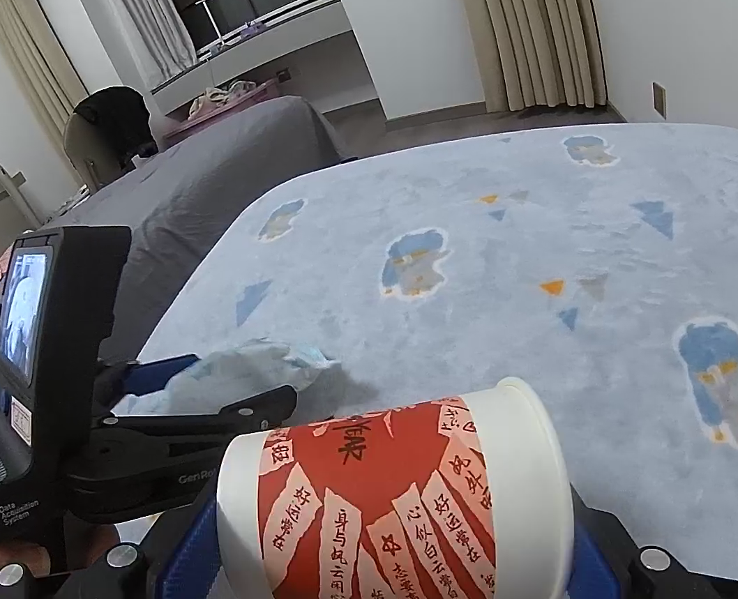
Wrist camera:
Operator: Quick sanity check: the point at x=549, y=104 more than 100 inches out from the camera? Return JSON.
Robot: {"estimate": false}
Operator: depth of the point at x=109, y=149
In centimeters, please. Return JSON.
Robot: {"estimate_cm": 183.2}
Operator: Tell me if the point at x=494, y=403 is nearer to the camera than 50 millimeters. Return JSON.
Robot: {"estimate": false}
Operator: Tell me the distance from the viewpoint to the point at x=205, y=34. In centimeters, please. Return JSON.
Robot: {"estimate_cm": 246.0}
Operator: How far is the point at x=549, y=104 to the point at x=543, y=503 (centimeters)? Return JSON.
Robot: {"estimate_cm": 190.8}
